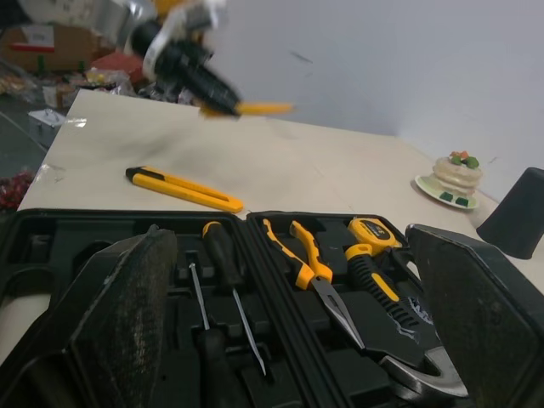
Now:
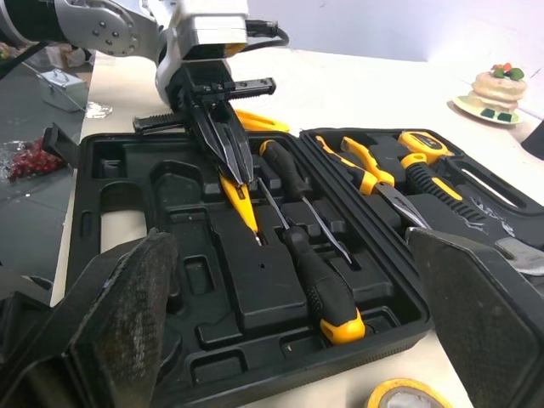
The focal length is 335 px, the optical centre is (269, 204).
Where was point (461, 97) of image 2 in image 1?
[423, 177]
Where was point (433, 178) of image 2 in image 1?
[372, 274]
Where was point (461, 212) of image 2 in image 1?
[396, 316]
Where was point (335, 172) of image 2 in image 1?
[271, 263]
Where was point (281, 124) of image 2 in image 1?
[236, 201]
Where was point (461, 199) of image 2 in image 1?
[397, 300]
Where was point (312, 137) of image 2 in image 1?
[258, 220]
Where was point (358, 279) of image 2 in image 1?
[267, 396]
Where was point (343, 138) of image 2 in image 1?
[292, 223]
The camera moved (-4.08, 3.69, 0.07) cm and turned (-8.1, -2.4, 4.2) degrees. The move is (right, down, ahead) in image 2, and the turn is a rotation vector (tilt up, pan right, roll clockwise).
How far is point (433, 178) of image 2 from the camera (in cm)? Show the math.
In image 1: (372, 274)
Lens distortion: small
Without the rotation = (372, 274) rotated by (8.1, 2.4, -4.2) degrees = (389, 218)
Disparity in x = 389 - 433 = -44 px
Pixels from centre = 389 - 269 = 120 px
Depth = (focal length * move right - pixels from centre * move ahead) / disparity = (335 * (-4.08) - 120 * 0.07) / (-44) = (-1366.8 - 8.4) / (-44) = -1375.2 / (-44) = 31.3 cm
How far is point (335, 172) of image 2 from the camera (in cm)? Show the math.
In image 1: (271, 263)
Lens distortion: small
Without the rotation = (271, 263) rotated by (8.1, 2.4, -4.2) degrees = (287, 214)
Disparity in x = 287 - 335 = -48 px
Pixels from centre = 287 - 269 = 18 px
Depth = (focal length * move right - pixels from centre * move ahead) / disparity = (335 * (-4.08) - 18 * 0.07) / (-48) = (-1366.8 - 1.26) / (-48) = -1368.06 / (-48) = 28.5 cm
